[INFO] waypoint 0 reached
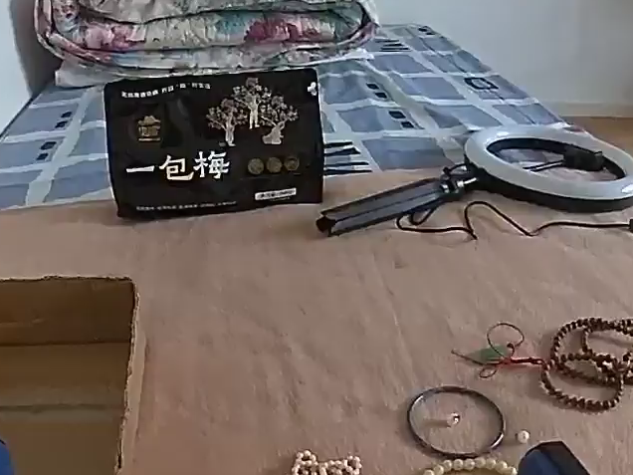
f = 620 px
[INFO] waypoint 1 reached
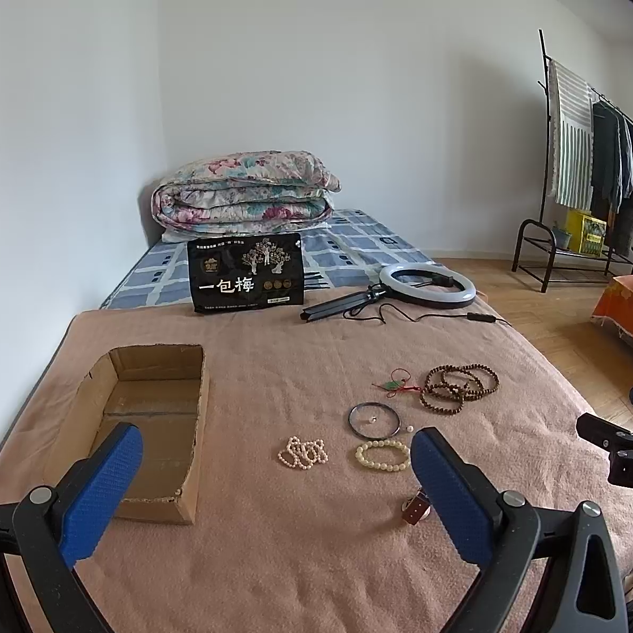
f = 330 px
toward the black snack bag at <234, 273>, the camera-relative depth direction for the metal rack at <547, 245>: closer
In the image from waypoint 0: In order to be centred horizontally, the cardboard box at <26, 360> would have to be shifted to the right.
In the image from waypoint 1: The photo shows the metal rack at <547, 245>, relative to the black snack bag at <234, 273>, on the right.
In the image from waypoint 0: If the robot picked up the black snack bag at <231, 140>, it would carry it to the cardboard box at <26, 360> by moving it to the left in the frame.
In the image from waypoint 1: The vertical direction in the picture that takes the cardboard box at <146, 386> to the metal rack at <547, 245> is up.
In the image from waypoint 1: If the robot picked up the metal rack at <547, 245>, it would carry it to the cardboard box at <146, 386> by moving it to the left in the frame.
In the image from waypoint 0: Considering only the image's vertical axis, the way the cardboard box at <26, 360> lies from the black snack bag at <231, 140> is down.
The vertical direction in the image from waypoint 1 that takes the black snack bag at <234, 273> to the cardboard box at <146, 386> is down.
